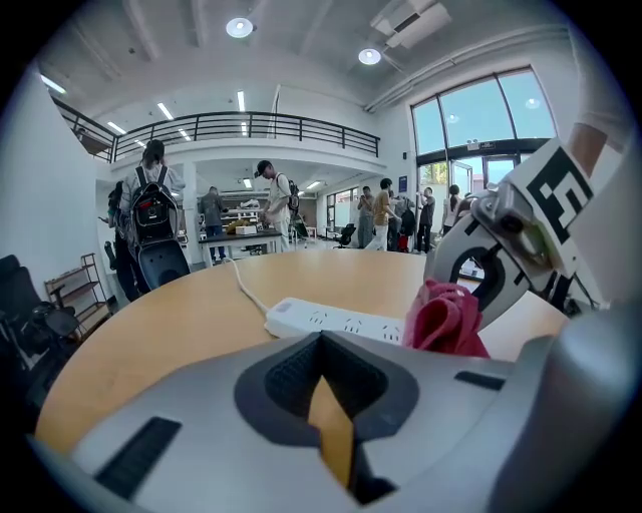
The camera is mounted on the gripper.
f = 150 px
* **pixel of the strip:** (336, 323)
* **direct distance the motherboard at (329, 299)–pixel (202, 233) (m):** Not in this picture.
